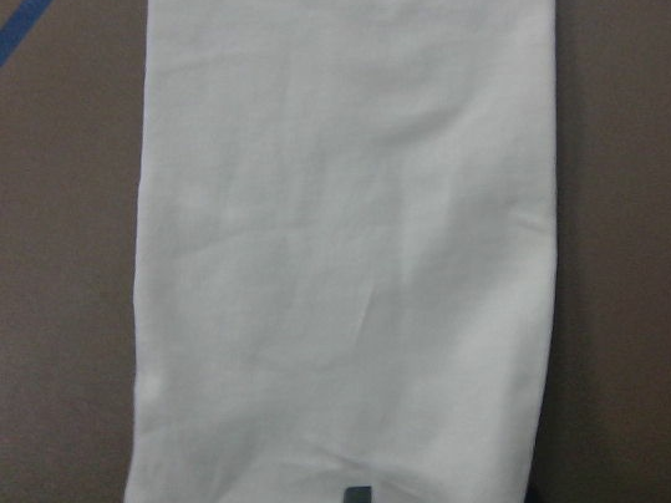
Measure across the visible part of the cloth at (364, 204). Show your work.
Actual span ≈ 12.2 cm
Endpoints: (140, 204), (554, 204)
Span in pixels = 554 - 140 = 414 px
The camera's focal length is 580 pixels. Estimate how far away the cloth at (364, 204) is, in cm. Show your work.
Distance = focal length * actual span / span in pixels = 580 * 12.2 / 414 = 17.1 cm
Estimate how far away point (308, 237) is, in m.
0.165
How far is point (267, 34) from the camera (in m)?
0.179
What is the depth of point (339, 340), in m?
0.158
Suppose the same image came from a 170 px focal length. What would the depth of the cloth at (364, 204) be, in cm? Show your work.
Distance = focal length * actual span / span in pixels = 170 * 12.2 / 414 = 5.0 cm
